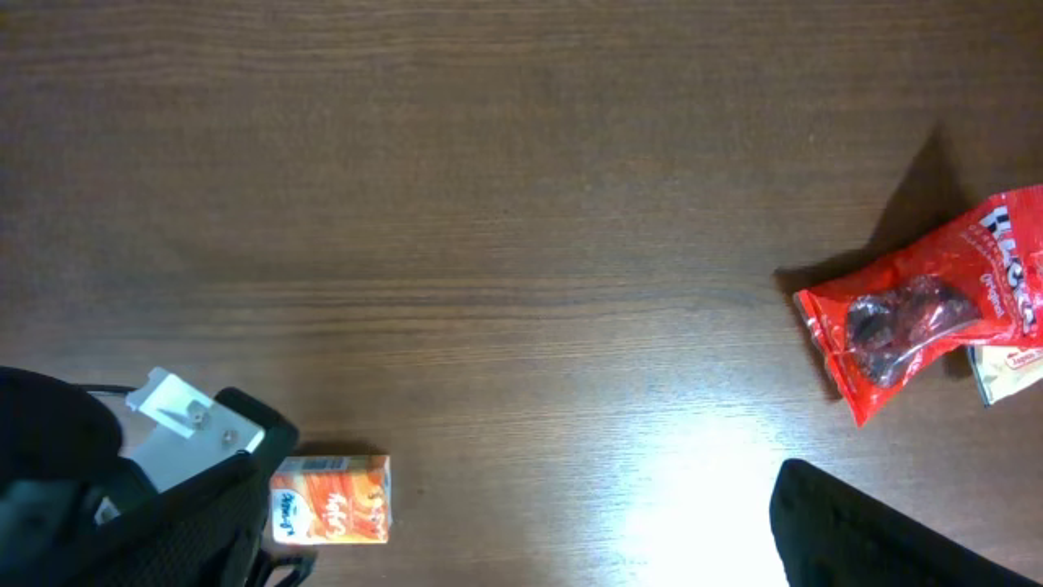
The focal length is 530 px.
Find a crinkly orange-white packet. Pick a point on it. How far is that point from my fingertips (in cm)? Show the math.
Where the fingertips would meet: pixel (515, 486), depth ≈ 9.5 cm
Crinkly orange-white packet: pixel (331, 489), depth ≈ 33.9 cm
Forward = object depth - fingertip depth = 33.9 - 9.5 = 24.4 cm
Right of the fingertips ≈ -11.9 cm
Down from the fingertips ≈ 9.3 cm
Distance = sqrt(forward^2 + right^2 + down^2) = sqrt(24.4^2 + (-11.9)^2 + 9.3^2) = 28.7 cm
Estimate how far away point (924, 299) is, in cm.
34.8
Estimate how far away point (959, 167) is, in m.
0.375
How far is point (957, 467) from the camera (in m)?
0.409
